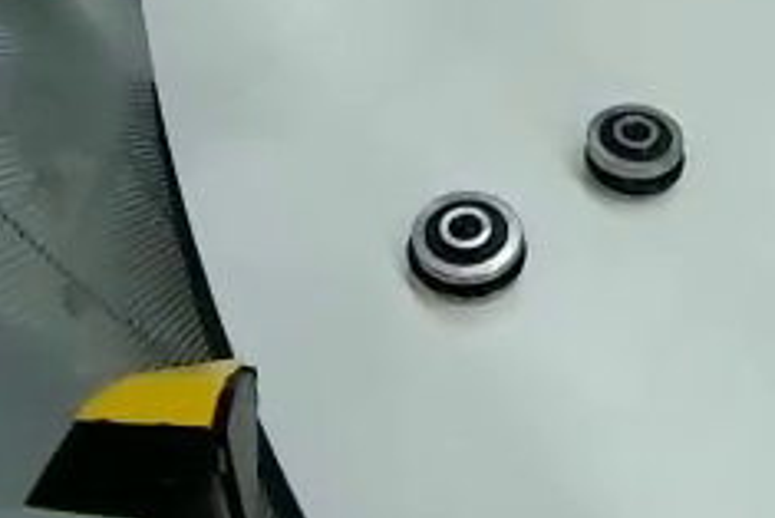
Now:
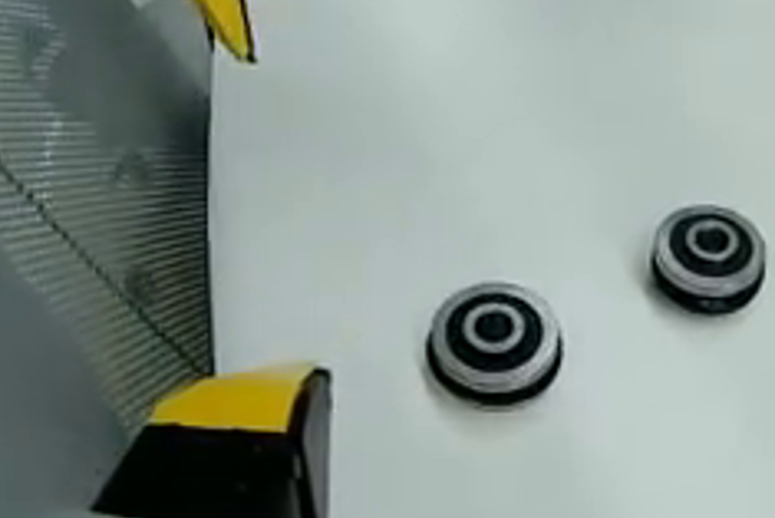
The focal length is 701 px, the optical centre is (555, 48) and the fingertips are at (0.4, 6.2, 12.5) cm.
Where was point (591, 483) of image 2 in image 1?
[562, 364]
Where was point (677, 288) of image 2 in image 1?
[610, 175]
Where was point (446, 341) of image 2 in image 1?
[426, 244]
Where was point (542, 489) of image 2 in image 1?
[522, 376]
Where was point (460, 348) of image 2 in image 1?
[438, 248]
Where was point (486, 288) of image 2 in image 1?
[454, 196]
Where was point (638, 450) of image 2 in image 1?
[603, 318]
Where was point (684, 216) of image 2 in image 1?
[609, 114]
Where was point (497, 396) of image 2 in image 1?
[475, 287]
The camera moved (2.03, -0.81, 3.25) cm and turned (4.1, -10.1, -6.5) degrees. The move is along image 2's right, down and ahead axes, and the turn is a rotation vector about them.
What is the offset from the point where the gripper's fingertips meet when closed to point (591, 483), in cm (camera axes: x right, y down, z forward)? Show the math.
Match in image 1: (562, 364)
Lens distortion: too large to triangulate
Depth ≈ 18.1 cm
Right of the camera ≈ 1.1 cm
Down from the camera ≈ 13.0 cm
From the fingertips = (right, down, depth) - fingertips = (1.1, 13.0, 18.1) - (0.4, 6.2, 12.5) = (0.7, 6.8, 5.6) cm
Between the fingers? no
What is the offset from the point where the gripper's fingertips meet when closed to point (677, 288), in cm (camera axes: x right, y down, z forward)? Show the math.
Match in image 1: (610, 175)
Lens distortion: too large to triangulate
Depth ≈ 23.3 cm
Right of the camera ≈ 4.3 cm
Down from the camera ≈ 8.4 cm
From the fingertips = (right, down, depth) - fingertips = (4.3, 8.4, 23.3) - (0.4, 6.2, 12.5) = (3.9, 2.2, 10.8) cm
Between the fingers? no
